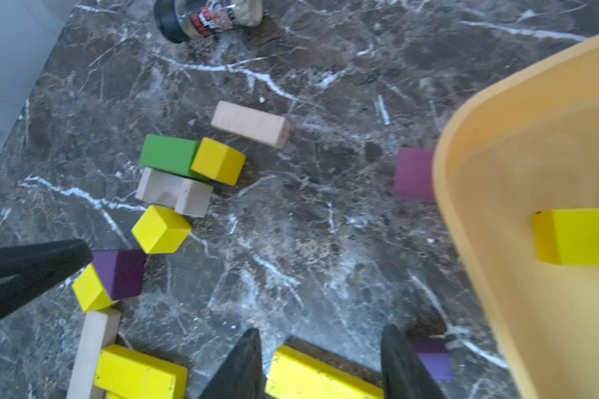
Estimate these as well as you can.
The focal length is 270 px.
The lateral and vertical move bringing the gripper in line with the yellow bar at (324,387) is 0cm to the right and 12cm down.
The left/right gap between the gripper fingers and the yellow building blocks at (579,237) measures 14cm to the right.
Counting only the direction the gripper points, the yellow building blocks at (579,237) is ahead of the jaw tips by 6cm.
